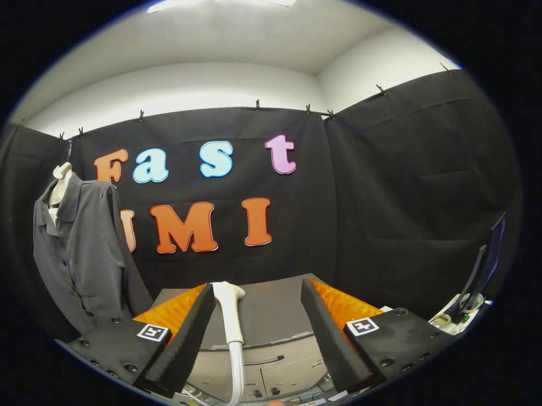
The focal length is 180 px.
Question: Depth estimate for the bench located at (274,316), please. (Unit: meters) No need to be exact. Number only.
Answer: 0.39

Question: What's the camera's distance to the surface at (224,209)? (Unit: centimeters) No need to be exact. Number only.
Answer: 103

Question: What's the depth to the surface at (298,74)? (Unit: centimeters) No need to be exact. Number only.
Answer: 143

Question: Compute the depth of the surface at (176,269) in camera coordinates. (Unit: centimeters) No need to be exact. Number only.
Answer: 91

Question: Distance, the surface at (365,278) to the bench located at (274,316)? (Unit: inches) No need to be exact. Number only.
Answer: 35

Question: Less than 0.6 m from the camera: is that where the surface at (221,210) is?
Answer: no

